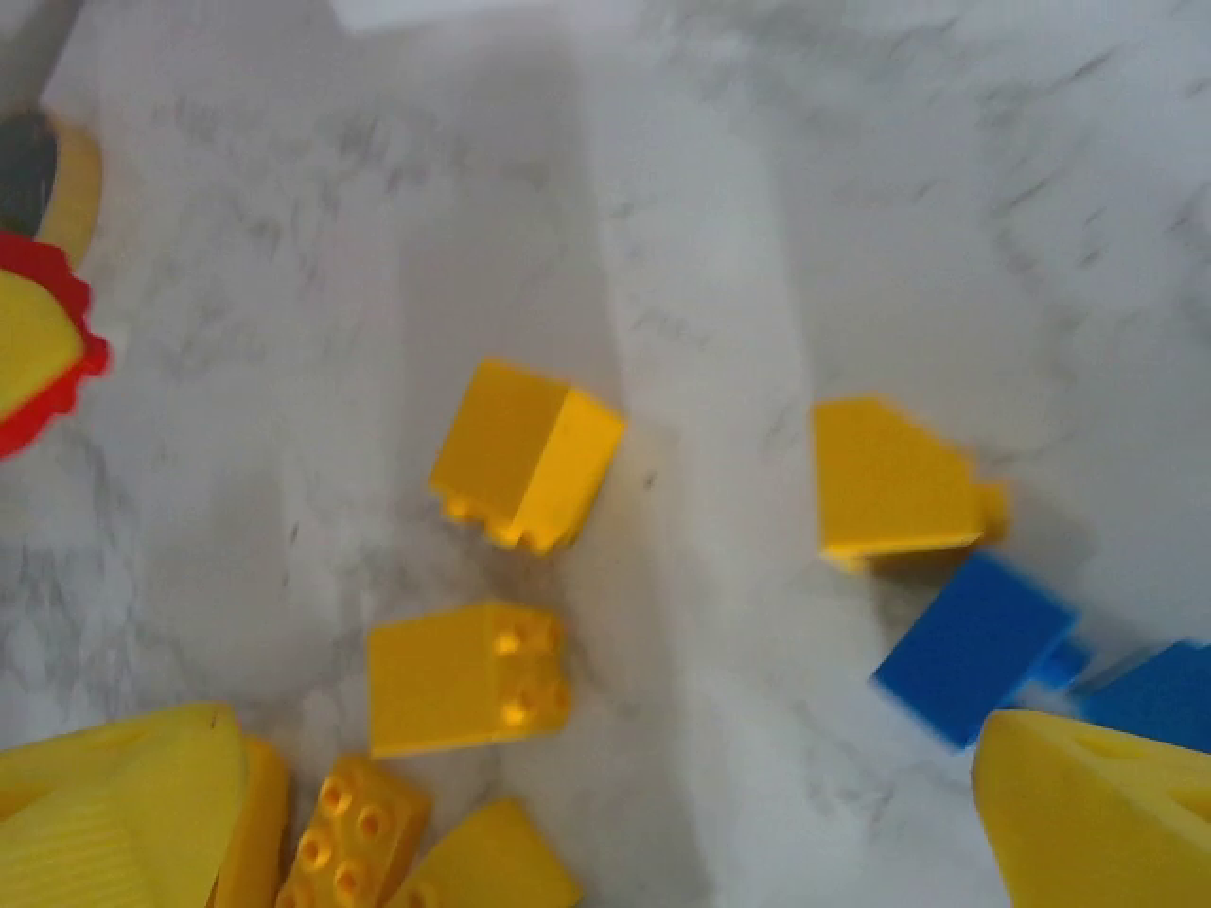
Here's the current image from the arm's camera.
- For my lab report, what is the width of the yellow lego brick seen at (464,676) in mm? Reply in plain English.
- roughly 31 millimetres
- Which of the blue lego seen at (994,632) and the yellow lego brick seen at (464,676) is at the front, depth-wise? Reply in plain English.
- That's the blue lego.
- Length of the yellow lego brick seen at (464,676) in mm? Reply in plain English.
- Estimated 48 millimetres.
